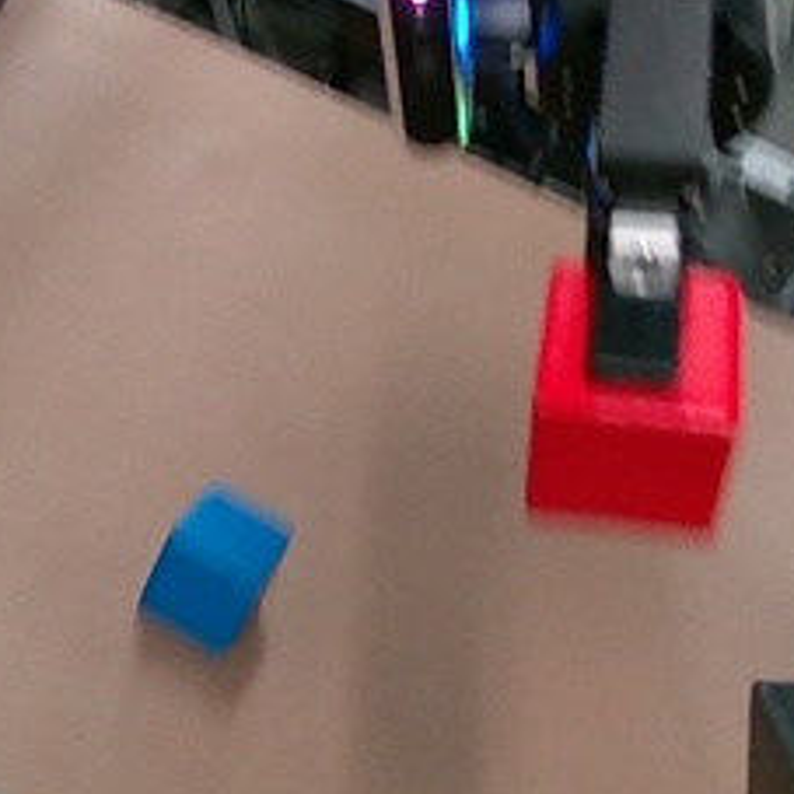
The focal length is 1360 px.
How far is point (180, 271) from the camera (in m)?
0.947
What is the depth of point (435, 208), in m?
1.252
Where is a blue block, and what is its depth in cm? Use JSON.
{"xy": [211, 571], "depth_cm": 63.9}
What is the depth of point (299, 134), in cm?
126.2
